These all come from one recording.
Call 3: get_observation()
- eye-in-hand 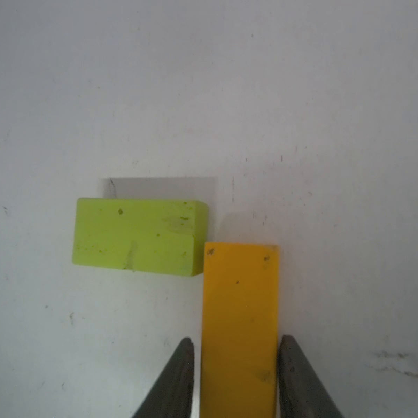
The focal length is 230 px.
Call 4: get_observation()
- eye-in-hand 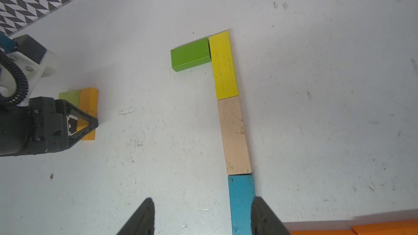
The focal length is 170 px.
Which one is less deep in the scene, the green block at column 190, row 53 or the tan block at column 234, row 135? tan block
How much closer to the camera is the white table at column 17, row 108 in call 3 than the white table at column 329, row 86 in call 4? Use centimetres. 5.2
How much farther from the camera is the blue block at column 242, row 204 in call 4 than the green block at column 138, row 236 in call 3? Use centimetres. 9.0
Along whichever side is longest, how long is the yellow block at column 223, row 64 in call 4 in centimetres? 9.0
